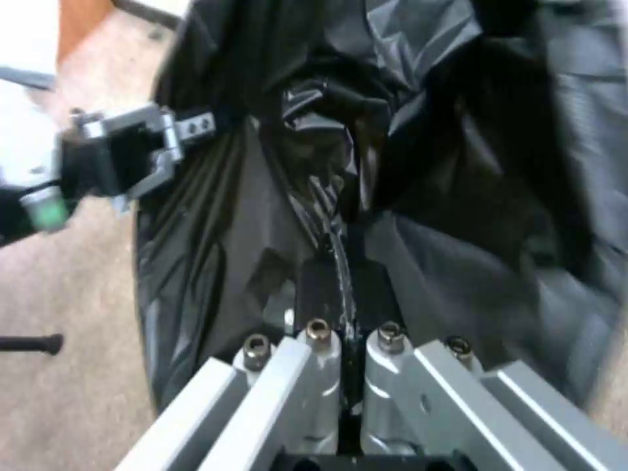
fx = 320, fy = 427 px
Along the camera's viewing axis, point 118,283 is 72.6 centimetres out.
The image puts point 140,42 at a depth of 114.6 centimetres.
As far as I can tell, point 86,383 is 64.0 centimetres from the camera.
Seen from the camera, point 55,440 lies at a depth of 60.6 centimetres.
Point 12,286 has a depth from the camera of 81.6 centimetres.
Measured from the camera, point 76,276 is 77.3 centimetres away.
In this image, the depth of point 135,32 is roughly 118.3 centimetres.
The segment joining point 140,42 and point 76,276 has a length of 71.5 centimetres.
